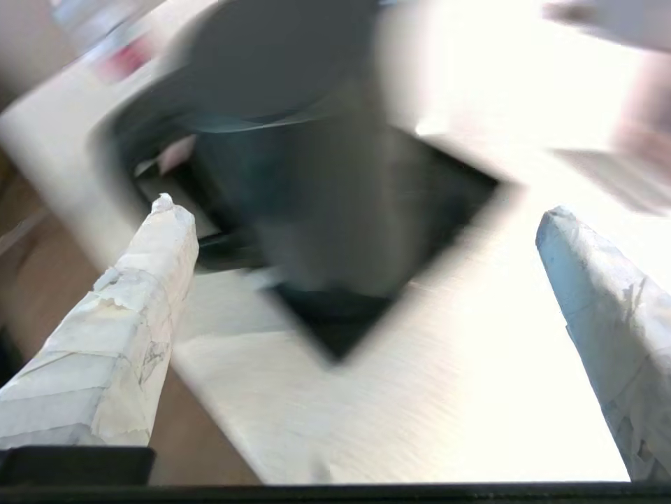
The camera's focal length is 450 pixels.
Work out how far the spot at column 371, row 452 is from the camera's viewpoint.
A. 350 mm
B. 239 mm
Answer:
A
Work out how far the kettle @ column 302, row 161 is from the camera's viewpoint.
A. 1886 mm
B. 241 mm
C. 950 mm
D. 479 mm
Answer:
B
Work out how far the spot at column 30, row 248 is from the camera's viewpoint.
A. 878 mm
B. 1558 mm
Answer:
B
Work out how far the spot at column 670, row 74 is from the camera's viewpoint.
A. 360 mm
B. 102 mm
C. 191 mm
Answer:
A
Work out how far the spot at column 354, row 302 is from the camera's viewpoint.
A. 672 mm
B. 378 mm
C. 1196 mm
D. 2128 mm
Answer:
B
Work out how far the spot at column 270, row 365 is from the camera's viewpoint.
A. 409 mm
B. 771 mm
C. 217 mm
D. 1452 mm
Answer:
A
